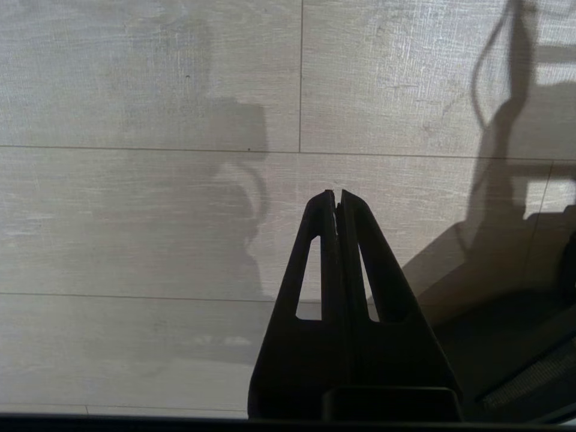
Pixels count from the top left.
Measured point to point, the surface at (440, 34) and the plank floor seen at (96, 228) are 43.9cm apart.
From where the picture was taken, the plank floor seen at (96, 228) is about 48.0cm away.
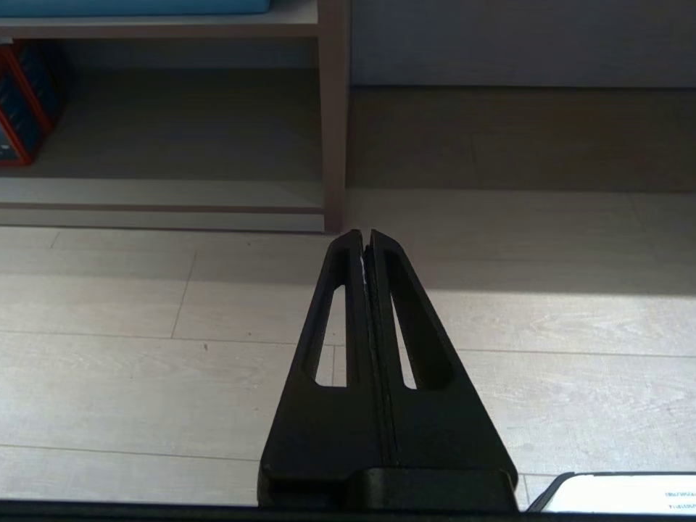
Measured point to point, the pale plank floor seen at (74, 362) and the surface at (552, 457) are 77.8cm apart.
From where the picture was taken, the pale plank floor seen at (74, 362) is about 77.8cm away.
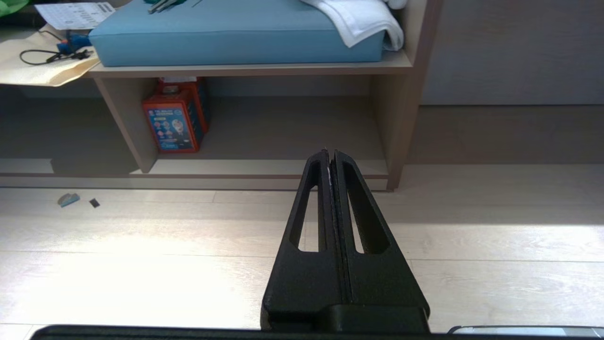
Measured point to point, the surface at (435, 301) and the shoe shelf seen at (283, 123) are 77.0cm apart.
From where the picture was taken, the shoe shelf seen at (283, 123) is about 116.8cm away.
